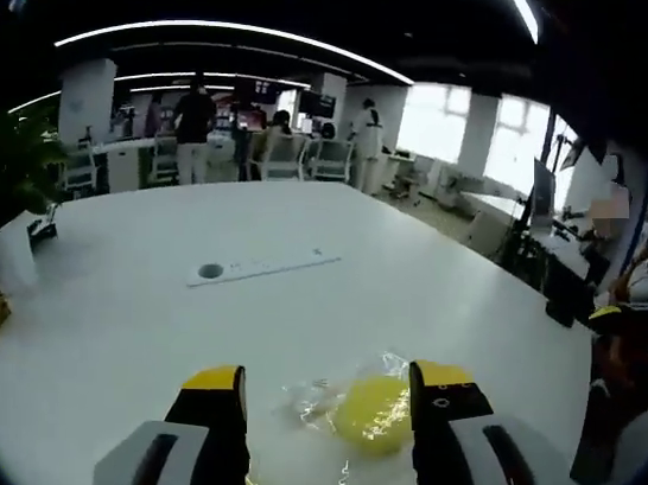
> camera to point (500, 168) distance pls
No need to be exact.
Point (500, 168) is at a depth of 3.7 m.
> Is it point (378, 174) or point (372, 84) that's farther from the camera?
Of point (378, 174) and point (372, 84), the one sitting further away is point (372, 84).
> Which object lies further away from the lens, point (129, 154) or point (431, 312)?
When point (129, 154) and point (431, 312) are compared by camera distance, the farther is point (129, 154).
> Depth of point (296, 308) from the viewer? No need to be exact.
The distance between the lens and point (296, 308) is 0.3 m.
> Give me the depth of point (417, 257). No need to be exact.
Point (417, 257) sits 0.6 m from the camera.
